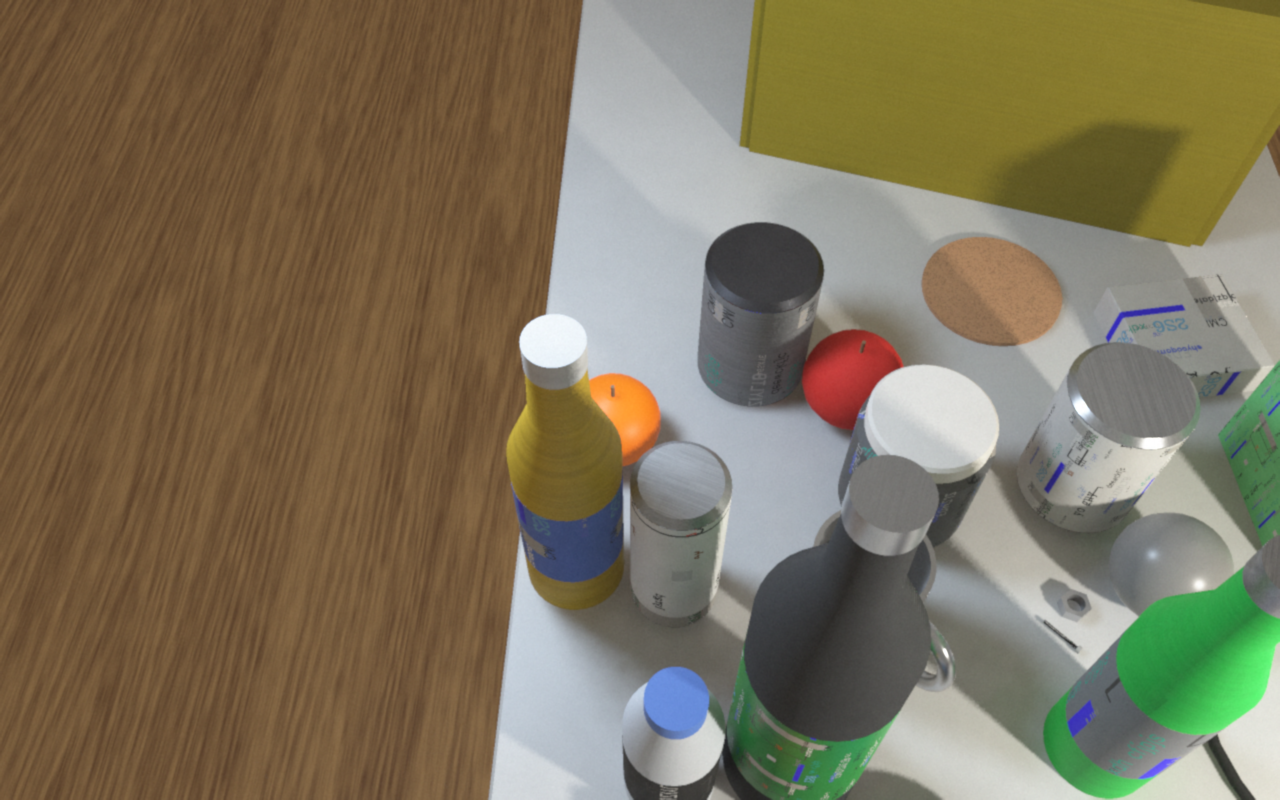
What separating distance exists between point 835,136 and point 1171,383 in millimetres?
332

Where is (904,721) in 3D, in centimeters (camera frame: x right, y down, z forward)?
(15.2, 18.4, 63.0)

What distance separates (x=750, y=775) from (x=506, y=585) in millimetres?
979

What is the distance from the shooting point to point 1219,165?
0.769 metres

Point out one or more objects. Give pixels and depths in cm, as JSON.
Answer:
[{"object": "can", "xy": [758, 312], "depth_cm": 66.2}, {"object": "nut", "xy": [1079, 600], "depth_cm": 66.8}]

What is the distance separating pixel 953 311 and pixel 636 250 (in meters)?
0.237

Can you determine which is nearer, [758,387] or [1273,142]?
[758,387]

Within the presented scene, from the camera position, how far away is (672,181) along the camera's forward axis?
0.871 meters

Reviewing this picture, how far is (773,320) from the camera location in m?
0.668

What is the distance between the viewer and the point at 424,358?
1.723 m

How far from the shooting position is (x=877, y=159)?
0.856m

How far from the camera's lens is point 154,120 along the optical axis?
2.025 m

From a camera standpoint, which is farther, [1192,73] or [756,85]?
[756,85]

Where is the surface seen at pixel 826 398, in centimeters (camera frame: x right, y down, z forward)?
(11.9, -0.1, 70.4)

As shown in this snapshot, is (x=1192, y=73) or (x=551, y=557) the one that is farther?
(x=1192, y=73)

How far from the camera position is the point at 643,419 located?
0.688m

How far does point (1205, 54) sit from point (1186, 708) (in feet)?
1.428

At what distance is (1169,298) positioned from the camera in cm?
76.7
